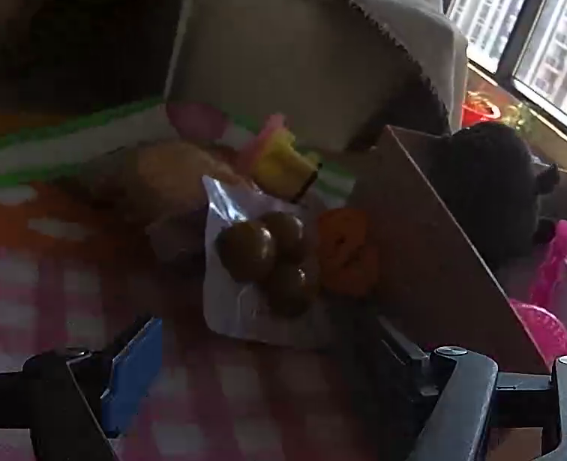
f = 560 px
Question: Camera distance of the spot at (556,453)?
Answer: 6.6 cm

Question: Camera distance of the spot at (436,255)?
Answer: 25.5 cm

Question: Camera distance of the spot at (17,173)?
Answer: 28.2 cm

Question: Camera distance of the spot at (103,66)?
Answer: 62.3 cm

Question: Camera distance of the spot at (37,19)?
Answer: 52.1 cm

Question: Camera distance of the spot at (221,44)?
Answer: 37.7 cm

